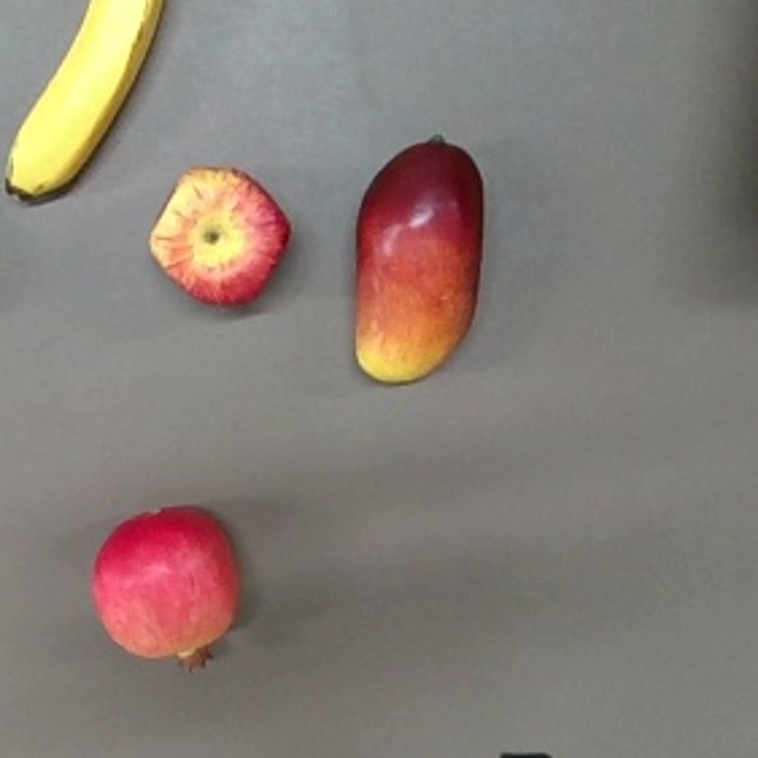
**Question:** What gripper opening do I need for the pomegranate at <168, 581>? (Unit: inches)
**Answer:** 3.1 in

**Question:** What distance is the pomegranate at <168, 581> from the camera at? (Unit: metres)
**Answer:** That's 0.530 m.

